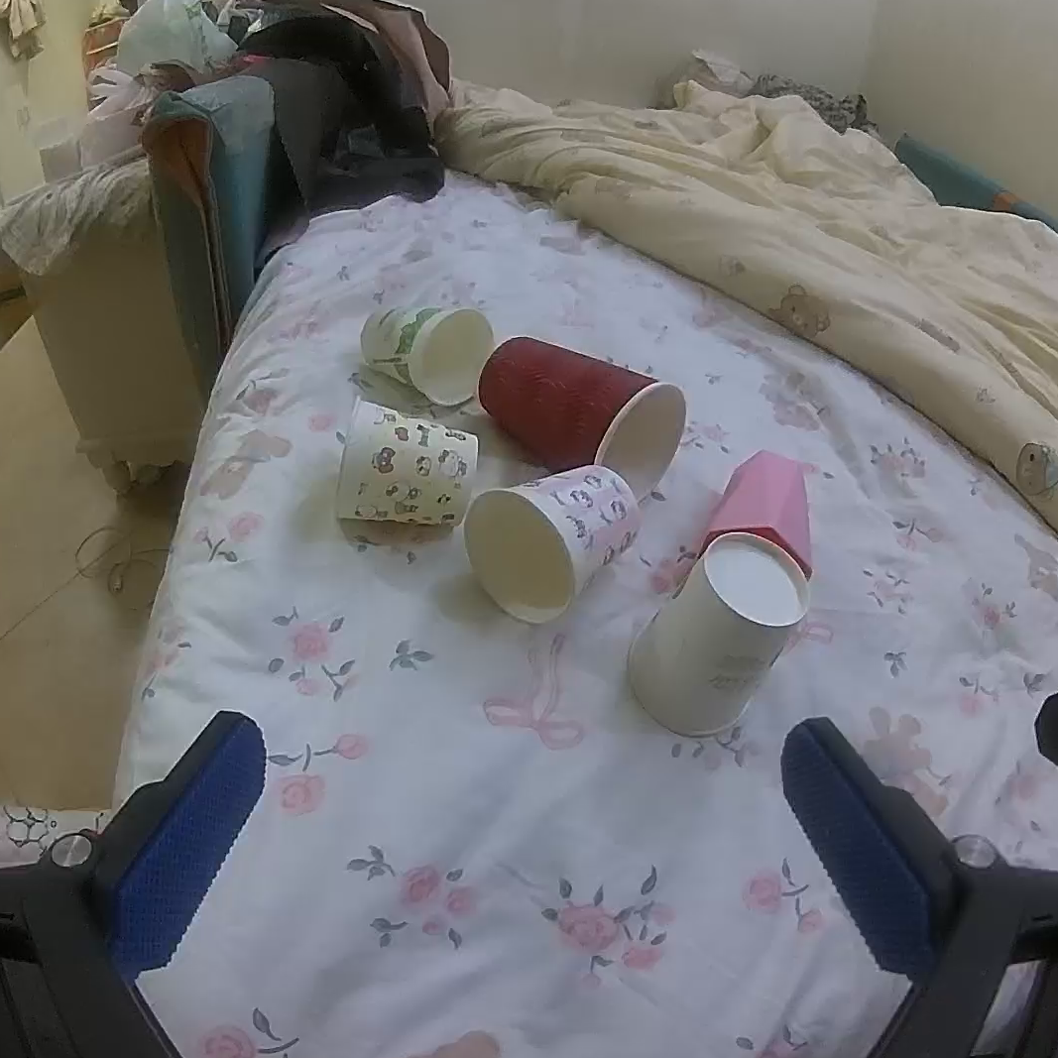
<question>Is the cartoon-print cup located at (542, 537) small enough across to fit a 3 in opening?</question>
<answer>yes</answer>
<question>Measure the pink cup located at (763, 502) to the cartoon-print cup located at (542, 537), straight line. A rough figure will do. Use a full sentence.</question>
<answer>The distance from the pink cup located at (763, 502) to the cartoon-print cup located at (542, 537) is 5 in.</answer>
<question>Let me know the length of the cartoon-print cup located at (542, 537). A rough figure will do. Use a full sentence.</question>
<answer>At full length, the cartoon-print cup located at (542, 537) measures close to 4 in.</answer>
